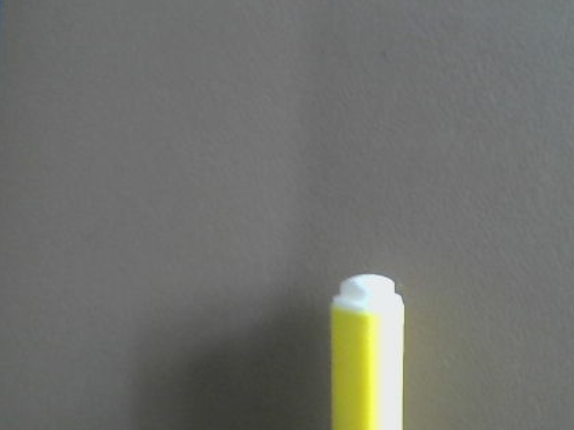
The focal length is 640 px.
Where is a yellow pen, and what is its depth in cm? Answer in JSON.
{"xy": [366, 309], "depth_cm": 13.2}
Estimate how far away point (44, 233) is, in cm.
15.4
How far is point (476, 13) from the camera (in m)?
0.147
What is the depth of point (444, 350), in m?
0.153
